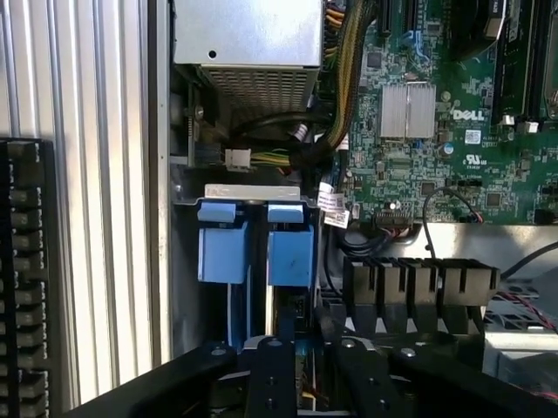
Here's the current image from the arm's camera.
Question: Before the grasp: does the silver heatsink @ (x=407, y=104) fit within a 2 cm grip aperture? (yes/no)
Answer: No.

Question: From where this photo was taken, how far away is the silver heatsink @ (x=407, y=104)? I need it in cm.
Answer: Depth: 28.3 cm.

